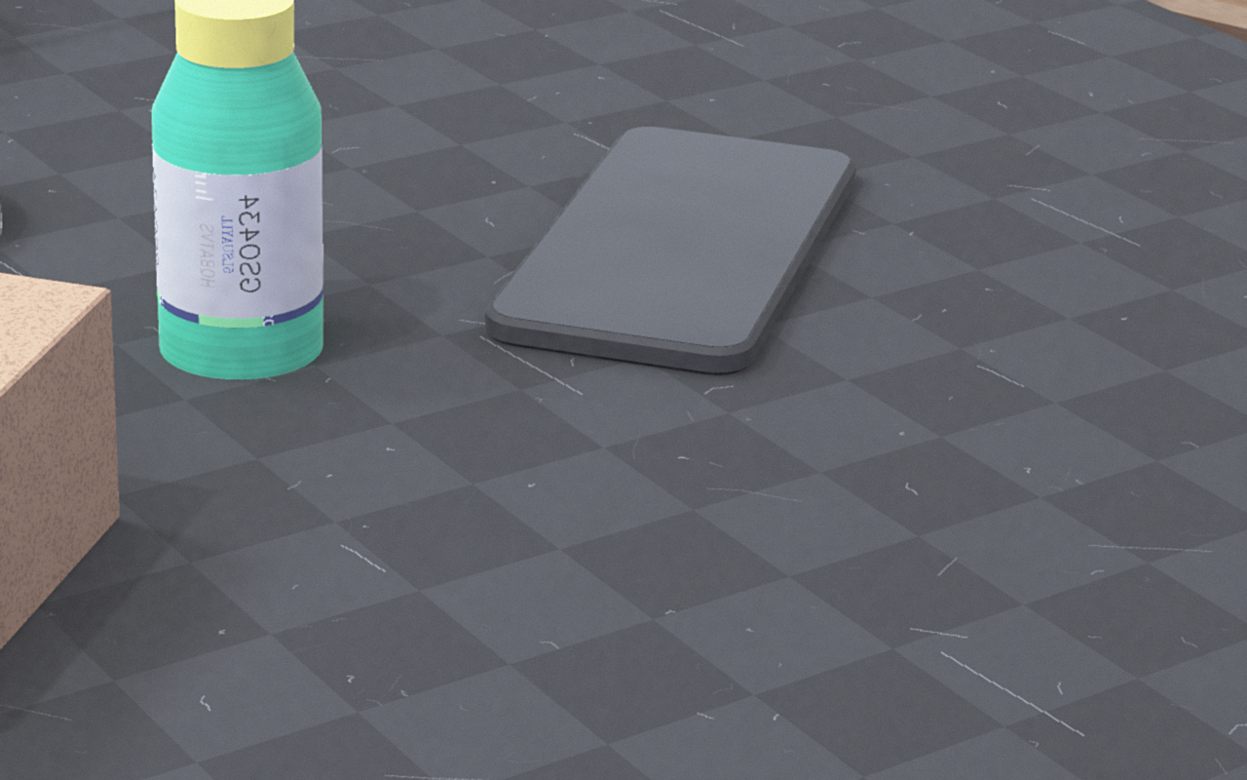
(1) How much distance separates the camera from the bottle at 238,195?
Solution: 82.9 cm
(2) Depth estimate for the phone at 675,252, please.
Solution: 91.6 cm
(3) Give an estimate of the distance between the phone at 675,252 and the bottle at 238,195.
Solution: 14.4 cm
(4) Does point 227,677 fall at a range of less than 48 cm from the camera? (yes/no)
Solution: no
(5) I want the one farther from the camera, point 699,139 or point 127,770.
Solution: point 699,139
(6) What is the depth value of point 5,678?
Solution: 71.2 cm
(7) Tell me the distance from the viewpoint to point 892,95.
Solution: 106.0 cm
